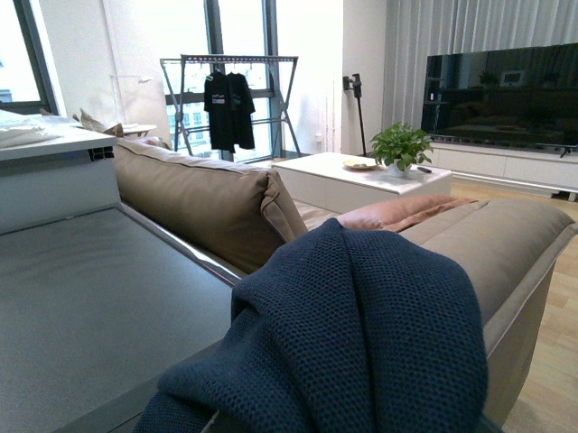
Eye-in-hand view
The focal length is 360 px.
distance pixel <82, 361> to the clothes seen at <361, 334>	0.28 m
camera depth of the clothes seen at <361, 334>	0.07 m
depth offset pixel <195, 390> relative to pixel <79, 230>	-0.46 m
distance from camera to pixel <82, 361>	0.27 m
